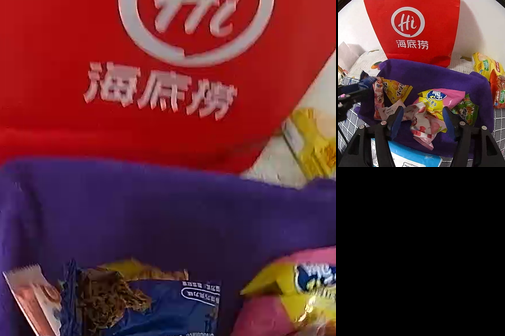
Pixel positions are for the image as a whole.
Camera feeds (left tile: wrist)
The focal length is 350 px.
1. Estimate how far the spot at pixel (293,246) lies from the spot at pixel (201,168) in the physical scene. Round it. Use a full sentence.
The distance separating the spot at pixel (201,168) and the spot at pixel (293,246) is roughly 0.10 meters.
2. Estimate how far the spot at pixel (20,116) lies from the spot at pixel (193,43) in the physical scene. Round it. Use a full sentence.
The distance separating the spot at pixel (193,43) and the spot at pixel (20,116) is roughly 0.11 meters.
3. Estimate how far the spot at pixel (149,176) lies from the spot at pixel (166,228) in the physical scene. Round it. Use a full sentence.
The distance separating the spot at pixel (166,228) and the spot at pixel (149,176) is roughly 0.04 meters.
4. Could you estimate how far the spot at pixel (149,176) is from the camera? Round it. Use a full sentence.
The camera's distance to the spot at pixel (149,176) comes out to 0.24 meters.
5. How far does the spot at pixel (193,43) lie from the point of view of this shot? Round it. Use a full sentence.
In this image, the depth of the spot at pixel (193,43) is roughly 0.19 meters.
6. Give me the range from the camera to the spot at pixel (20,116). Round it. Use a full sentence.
In camera coordinates, the spot at pixel (20,116) has a depth of 0.20 meters.
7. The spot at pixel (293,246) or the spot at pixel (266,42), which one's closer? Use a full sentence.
Between the spot at pixel (266,42) and the spot at pixel (293,246), the lens is nearest to the spot at pixel (266,42).
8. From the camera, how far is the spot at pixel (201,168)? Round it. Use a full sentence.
The camera's distance to the spot at pixel (201,168) comes out to 0.28 meters.
